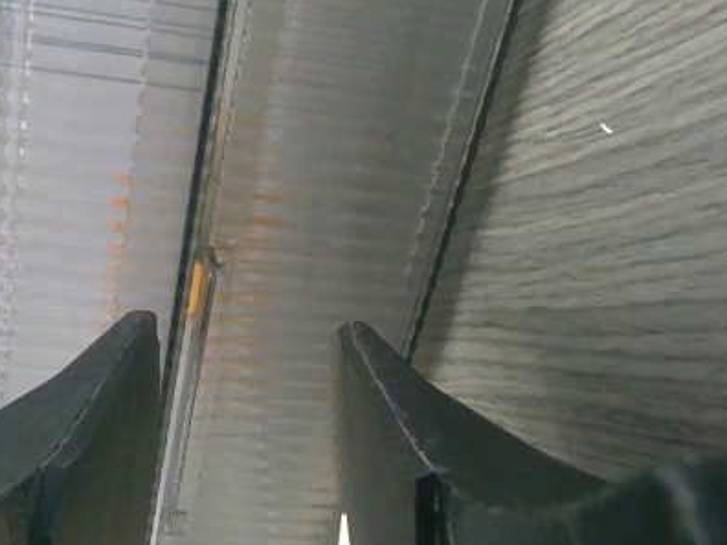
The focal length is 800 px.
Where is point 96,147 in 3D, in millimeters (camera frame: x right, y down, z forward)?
(-47, -22, 135)

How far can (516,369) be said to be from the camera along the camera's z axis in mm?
155

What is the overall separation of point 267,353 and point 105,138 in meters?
0.057

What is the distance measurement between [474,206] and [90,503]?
0.353 ft

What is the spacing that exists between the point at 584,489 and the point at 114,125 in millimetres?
97

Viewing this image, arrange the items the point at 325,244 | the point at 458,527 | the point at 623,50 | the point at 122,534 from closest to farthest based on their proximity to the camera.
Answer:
the point at 458,527, the point at 122,534, the point at 623,50, the point at 325,244

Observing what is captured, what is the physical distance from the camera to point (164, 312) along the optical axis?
153 mm

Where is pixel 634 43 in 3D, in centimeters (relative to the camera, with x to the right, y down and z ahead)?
(4.2, -3.6, 13.0)

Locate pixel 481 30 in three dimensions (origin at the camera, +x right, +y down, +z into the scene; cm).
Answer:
(2.2, -4.5, 14.9)

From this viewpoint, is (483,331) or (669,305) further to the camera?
(483,331)

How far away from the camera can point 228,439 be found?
0.176m

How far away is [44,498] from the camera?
68mm

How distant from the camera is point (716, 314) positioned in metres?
0.111

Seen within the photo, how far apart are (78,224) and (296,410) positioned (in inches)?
2.59

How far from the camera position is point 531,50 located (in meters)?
0.158

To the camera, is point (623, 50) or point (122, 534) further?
point (623, 50)

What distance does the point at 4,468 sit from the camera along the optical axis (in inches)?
2.95

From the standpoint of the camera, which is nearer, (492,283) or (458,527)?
(458,527)

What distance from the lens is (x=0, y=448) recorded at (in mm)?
81

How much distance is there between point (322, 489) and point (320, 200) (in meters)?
0.081

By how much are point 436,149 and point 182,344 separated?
0.208 feet

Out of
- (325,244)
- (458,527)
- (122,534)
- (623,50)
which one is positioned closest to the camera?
(458,527)

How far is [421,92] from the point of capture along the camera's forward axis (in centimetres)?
15.0
